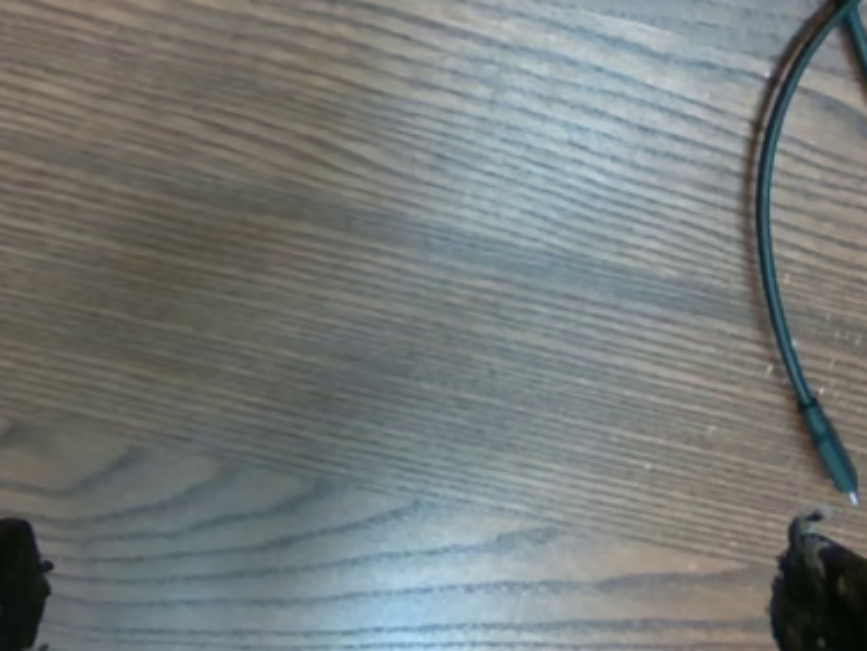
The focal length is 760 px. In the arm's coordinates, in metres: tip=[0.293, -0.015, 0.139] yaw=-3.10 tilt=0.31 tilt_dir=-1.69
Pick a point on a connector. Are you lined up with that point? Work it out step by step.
Connector: pixel (826, 439)
Where the gripper would land: (391, 334)
Gap right in the picture ≈ 0.144 m
Gap up in the picture ≈ -0.033 m
Picture right, in the arm's axes = (cos(yaw), sin(yaw)) = (cos(-3.10), sin(-3.10)) = (-0.999, -0.042)
Picture up, in the arm's axes = (-sin(yaw), cos(yaw)) = (0.042, -0.999)
Move = gap right * picture right + gap up * picture up = 0.144 * (-0.999, -0.042) + (-0.033) * (0.042, -0.999) = (-0.145, 0.027) m
New position = tip + move = (0.293, -0.015) + (-0.145, 0.027) = (0.148, 0.012) m
Distance to move = sqrt((-0.145)^2 + 0.027^2) = 0.147 m
Lined up (within 0.02 m)? 0.147 >= 0.02, so no
